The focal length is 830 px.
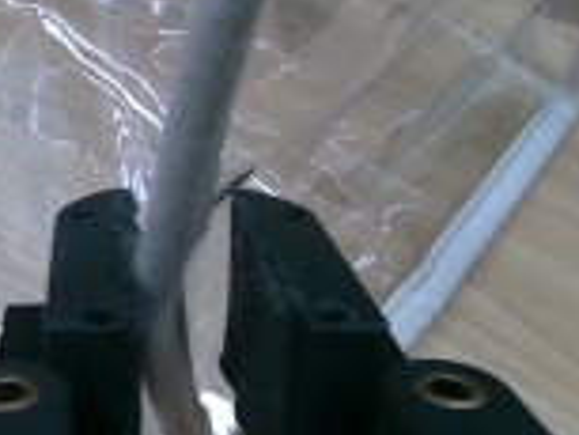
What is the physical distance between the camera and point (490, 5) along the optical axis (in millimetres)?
300

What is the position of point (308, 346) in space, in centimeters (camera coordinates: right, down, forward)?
(0.1, 1.2, 7.6)

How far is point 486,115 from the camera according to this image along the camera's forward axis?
262 mm

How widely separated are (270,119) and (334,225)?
38 mm

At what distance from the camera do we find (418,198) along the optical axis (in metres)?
0.232

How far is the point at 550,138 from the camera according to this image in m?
0.261

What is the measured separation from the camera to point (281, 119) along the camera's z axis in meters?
0.236

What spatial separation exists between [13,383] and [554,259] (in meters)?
0.189

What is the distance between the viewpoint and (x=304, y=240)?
9.3 centimetres

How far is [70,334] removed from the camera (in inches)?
2.80

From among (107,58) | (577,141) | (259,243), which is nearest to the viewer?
(259,243)

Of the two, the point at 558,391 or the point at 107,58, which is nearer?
the point at 558,391

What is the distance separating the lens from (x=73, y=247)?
3.37 inches

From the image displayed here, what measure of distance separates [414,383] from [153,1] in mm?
202

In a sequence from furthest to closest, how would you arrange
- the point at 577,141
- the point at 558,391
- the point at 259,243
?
1. the point at 577,141
2. the point at 558,391
3. the point at 259,243

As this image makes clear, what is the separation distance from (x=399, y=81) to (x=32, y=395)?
21.0cm

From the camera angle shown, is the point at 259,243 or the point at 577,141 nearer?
the point at 259,243

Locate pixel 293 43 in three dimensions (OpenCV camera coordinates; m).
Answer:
(0.000, -0.054, 0.258)

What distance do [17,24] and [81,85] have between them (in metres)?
0.030

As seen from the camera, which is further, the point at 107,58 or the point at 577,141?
the point at 577,141

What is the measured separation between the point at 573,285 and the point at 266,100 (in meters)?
0.093

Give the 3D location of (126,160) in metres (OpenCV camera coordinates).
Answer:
(-0.042, -0.015, 0.209)

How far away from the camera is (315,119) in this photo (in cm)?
24.0
